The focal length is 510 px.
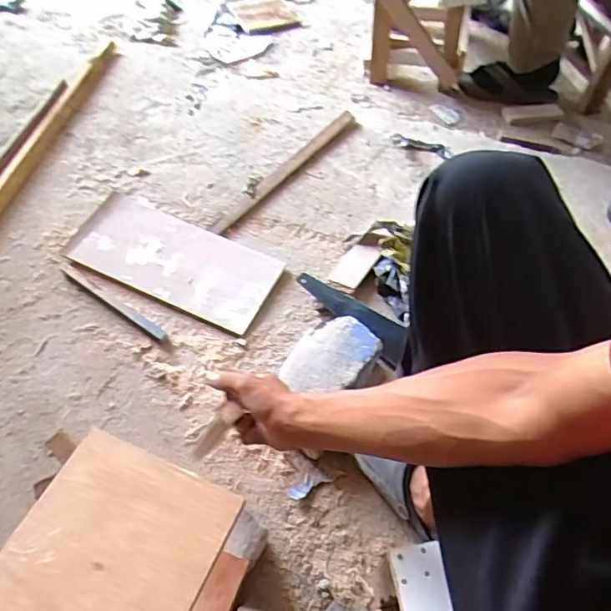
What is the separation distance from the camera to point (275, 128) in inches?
48.08

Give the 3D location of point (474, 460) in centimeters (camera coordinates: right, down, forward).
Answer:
(13.1, 12.0, 40.0)

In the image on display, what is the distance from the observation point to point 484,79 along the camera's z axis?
149.5 cm

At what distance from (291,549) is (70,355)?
0.482 meters

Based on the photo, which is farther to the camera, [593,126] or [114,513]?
[593,126]

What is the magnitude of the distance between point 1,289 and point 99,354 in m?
0.253

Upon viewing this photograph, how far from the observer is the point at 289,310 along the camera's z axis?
937 millimetres

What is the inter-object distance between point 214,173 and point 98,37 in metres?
0.598

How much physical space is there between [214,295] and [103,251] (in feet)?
0.778

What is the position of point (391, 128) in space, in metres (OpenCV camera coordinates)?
(0.214, -0.437, 1.274)

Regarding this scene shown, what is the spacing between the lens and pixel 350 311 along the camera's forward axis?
0.909 meters

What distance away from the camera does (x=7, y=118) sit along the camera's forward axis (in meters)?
1.203

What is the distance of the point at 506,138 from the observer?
1.319 metres

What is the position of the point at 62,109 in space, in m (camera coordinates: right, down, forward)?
(-0.563, -0.453, 1.191)

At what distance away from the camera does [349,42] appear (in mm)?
1584

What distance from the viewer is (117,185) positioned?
3.631 feet

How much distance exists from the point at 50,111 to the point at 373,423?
112.5 centimetres

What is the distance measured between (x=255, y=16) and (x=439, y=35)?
531 mm

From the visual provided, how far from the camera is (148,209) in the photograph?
3.437 feet

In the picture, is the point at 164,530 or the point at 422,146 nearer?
the point at 164,530

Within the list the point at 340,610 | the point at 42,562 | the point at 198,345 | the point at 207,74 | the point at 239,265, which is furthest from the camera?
the point at 207,74

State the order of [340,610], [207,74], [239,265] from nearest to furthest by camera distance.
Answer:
[340,610] → [239,265] → [207,74]

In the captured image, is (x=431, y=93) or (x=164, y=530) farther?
(x=431, y=93)
